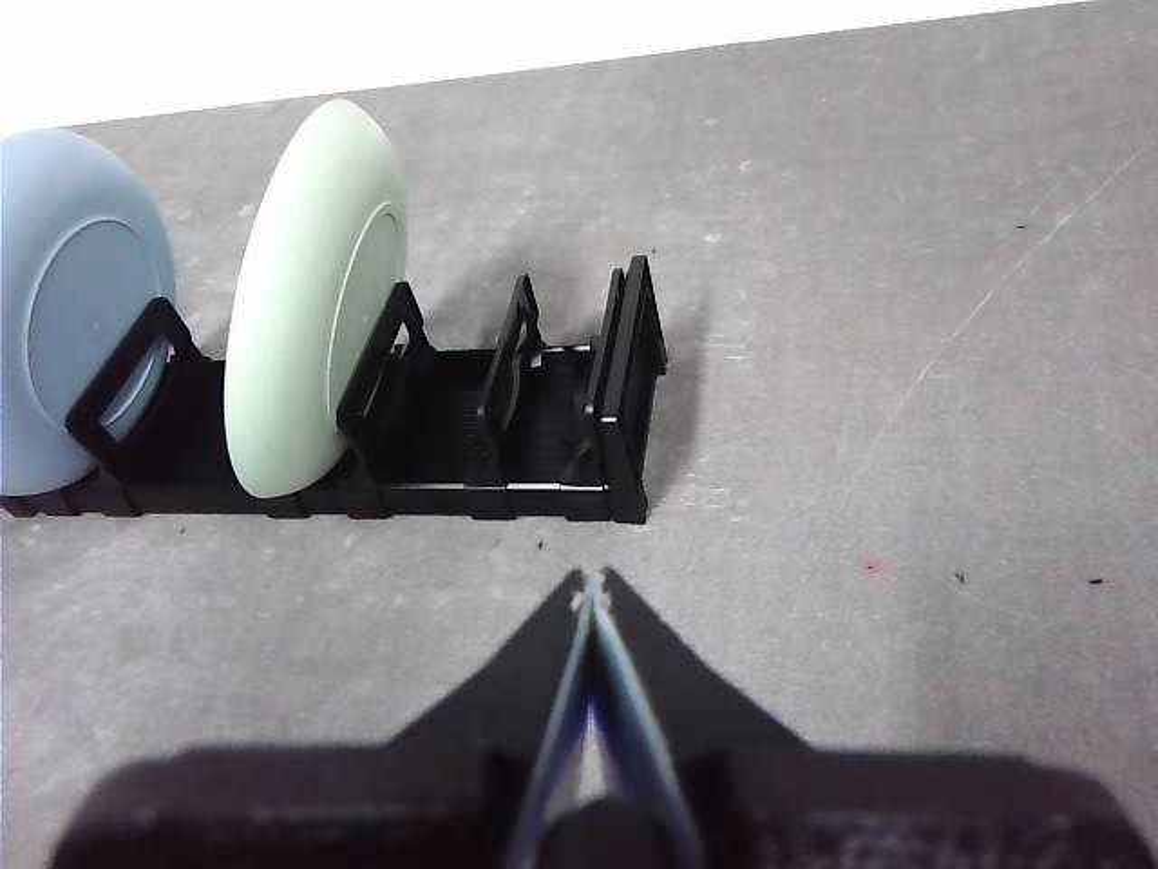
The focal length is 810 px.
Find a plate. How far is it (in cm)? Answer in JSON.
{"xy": [322, 263], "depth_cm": 33.6}
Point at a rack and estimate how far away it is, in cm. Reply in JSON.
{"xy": [529, 426], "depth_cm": 46.1}
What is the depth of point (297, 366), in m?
0.341
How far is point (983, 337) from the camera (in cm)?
44.7
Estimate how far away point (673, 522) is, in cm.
41.0
